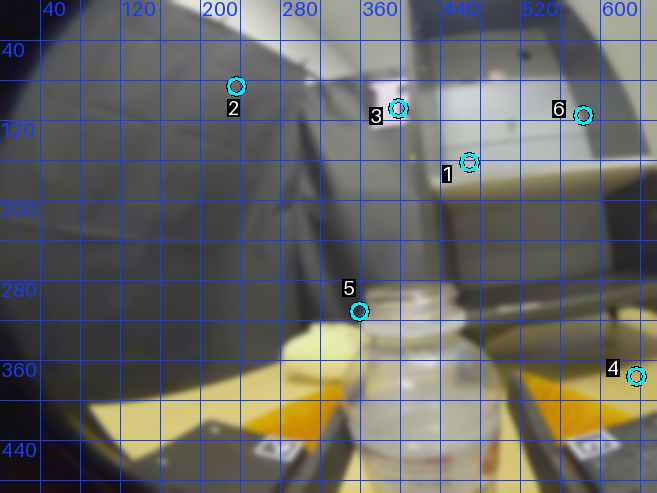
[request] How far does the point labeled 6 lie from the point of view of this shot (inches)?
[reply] 17.2
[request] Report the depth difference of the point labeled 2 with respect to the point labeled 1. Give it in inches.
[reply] 19.2
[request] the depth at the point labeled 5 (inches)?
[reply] 43.1
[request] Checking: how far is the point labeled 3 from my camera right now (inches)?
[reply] 47.9
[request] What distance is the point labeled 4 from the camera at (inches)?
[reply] 7.8
